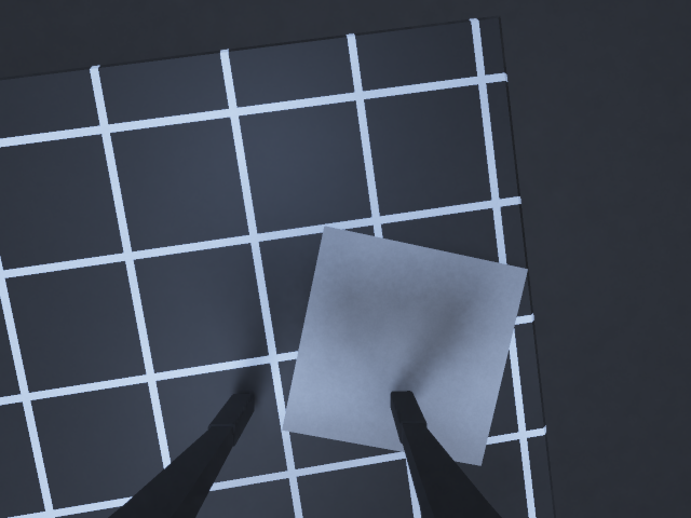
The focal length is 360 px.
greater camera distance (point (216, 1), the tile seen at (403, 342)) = point (216, 1)
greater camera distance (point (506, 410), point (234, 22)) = point (234, 22)
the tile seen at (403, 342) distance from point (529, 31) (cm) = 110.4
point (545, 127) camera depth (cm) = 94.9
